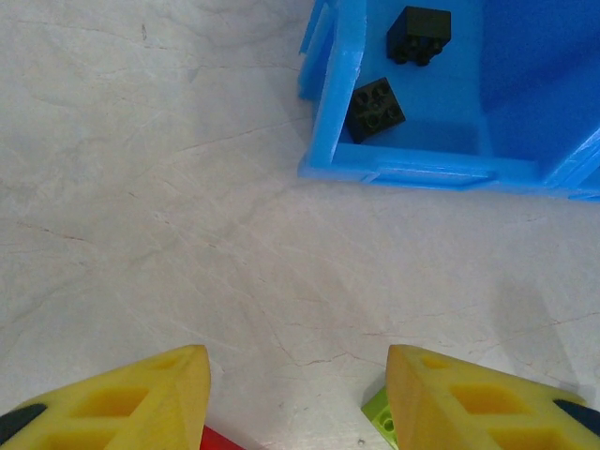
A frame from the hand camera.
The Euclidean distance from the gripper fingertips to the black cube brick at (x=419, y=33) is 22.7cm.
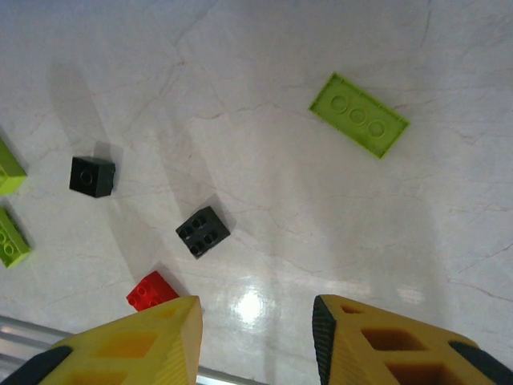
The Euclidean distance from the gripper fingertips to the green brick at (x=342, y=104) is 17.8cm.
